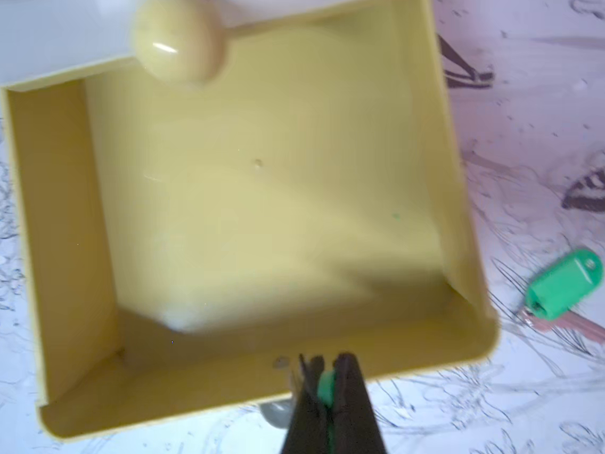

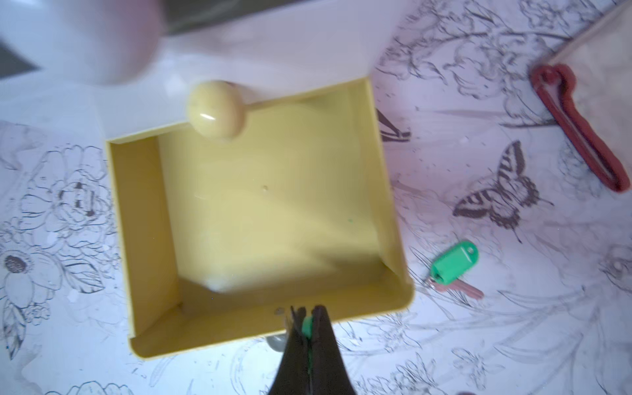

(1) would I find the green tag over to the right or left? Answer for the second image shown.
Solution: right
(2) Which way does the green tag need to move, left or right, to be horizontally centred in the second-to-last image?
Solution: left
